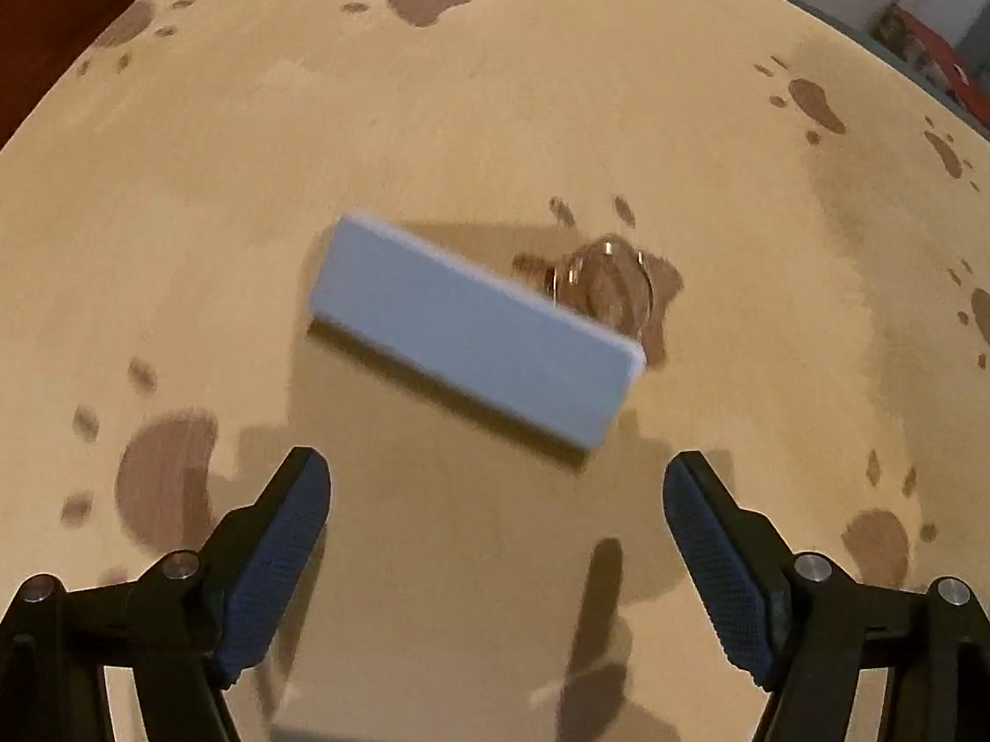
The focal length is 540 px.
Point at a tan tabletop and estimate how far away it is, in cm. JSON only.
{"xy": [456, 96], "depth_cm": 20.2}
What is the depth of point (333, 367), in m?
0.150
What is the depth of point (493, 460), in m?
0.146
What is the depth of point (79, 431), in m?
0.126
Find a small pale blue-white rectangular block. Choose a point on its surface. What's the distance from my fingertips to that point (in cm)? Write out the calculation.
Where the fingertips would meet: pixel (492, 454), depth ≈ 13.1 cm
Small pale blue-white rectangular block: pixel (480, 326), depth ≈ 14.0 cm
Ahead = object depth - fingertip depth = 14.0 - 13.1 = 0.9 cm
Right of the fingertips ≈ -0.3 cm
Down from the fingertips ≈ -3.1 cm
Total distance = √(ahead² + right² + down²) = √(0.9² + (-0.3)² + (-3.1)²) = 3.2 cm
